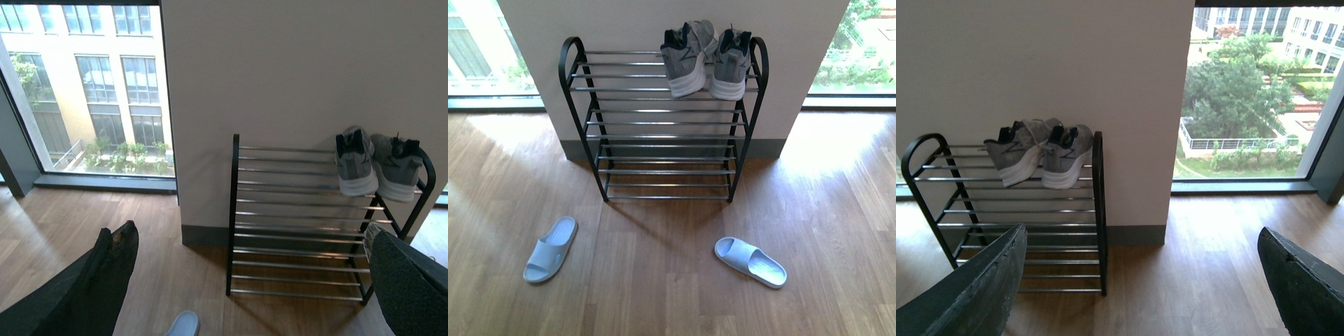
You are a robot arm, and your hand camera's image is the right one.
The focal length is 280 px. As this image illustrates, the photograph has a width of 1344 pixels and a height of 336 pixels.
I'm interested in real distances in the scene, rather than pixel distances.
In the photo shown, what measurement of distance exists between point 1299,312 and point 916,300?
0.101 metres

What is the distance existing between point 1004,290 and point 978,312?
1.2cm

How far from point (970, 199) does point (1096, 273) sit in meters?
0.472

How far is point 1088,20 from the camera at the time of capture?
1.934 feet

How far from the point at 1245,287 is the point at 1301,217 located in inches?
20.32

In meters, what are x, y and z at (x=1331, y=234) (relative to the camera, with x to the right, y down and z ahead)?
(0.910, 0.271, 1.187)

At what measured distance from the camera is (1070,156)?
0.613 metres

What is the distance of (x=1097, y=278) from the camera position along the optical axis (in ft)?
3.139

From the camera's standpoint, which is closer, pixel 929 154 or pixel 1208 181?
pixel 929 154

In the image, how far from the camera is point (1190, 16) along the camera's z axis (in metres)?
0.590

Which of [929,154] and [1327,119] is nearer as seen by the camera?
[929,154]

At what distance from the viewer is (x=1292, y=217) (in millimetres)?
1258

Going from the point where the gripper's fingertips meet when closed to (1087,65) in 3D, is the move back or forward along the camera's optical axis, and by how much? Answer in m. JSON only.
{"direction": "forward", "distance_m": 0.534}

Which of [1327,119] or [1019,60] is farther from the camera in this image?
[1327,119]

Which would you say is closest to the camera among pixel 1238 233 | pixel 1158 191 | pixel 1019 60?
pixel 1019 60

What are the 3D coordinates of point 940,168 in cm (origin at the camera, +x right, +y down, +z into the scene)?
(-49.3, -0.6, 75.8)

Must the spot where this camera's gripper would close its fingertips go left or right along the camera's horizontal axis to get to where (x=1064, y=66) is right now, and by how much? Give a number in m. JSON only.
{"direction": "left", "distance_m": 0.135}

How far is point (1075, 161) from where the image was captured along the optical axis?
0.631m

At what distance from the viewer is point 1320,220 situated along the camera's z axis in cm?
124.8

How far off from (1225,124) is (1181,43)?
2.242 ft

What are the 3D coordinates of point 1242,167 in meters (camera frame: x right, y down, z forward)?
(0.595, -0.021, 1.356)

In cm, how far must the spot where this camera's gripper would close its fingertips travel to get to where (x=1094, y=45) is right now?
60.1

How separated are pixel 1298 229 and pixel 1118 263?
0.809m

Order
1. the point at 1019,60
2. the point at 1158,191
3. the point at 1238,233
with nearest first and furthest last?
the point at 1019,60 → the point at 1158,191 → the point at 1238,233

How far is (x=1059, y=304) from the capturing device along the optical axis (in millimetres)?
891

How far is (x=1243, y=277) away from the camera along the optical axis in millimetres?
1004

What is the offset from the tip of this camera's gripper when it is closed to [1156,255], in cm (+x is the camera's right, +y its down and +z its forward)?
(13.1, 29.8, 96.2)
